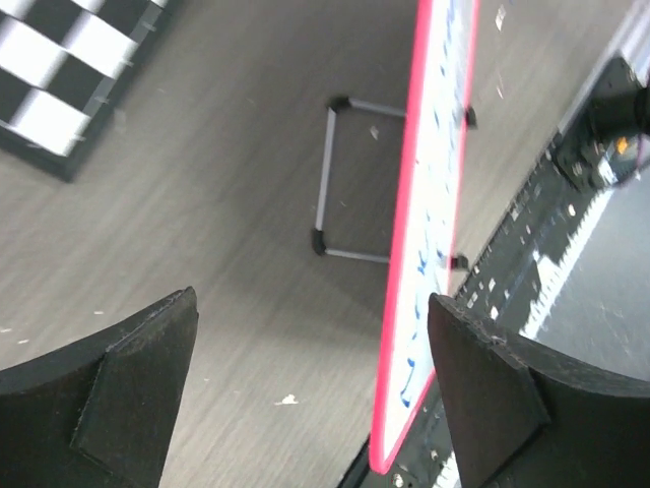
Distance between pixel <528, 440> and pixel <99, 303> please
(1) 35.4 cm
(2) 68.2 cm
(1)

Guess how far pixel <400, 140> is from the lens.
(1) 47.2 cm
(2) 16.3 cm
(3) 27.7 cm
(4) 9.6 cm
(1)

distance camera pixel <598, 198>
(1) 59.9 cm
(2) 35.9 cm
(1)

Where along the depth axis is pixel <578, 57>, counting from the camera?
(1) 103.7 cm
(2) 58.4 cm
(3) 184.2 cm
(2)

How far does pixel <528, 440> lie from the point of view of this shot?
(1) 7.8 cm
(2) 11.3 cm
(1)

Guess how far pixel <99, 303> is from the lens.
(1) 35.4 cm
(2) 69.9 cm
(1)

